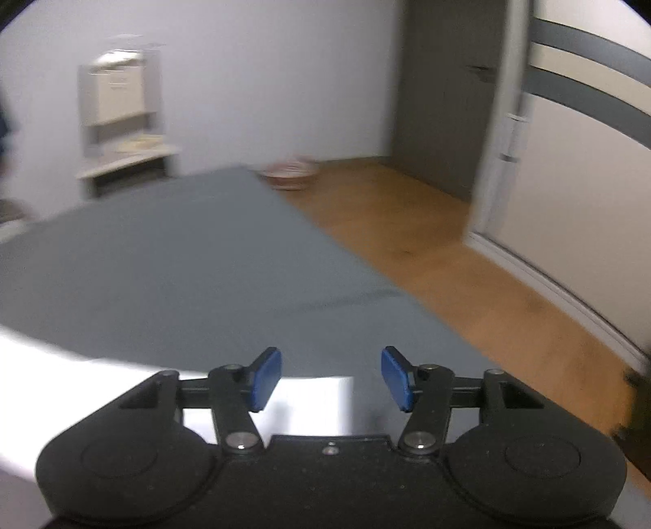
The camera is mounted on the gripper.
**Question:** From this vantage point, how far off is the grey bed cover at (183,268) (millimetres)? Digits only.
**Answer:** 302

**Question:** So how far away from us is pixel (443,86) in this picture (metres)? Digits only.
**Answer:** 1.711

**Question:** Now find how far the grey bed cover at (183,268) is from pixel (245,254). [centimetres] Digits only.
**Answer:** 7.2

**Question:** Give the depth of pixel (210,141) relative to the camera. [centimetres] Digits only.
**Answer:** 157.1

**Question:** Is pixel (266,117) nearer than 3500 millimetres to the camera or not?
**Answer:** Yep.

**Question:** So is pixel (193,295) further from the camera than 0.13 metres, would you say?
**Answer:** Yep.

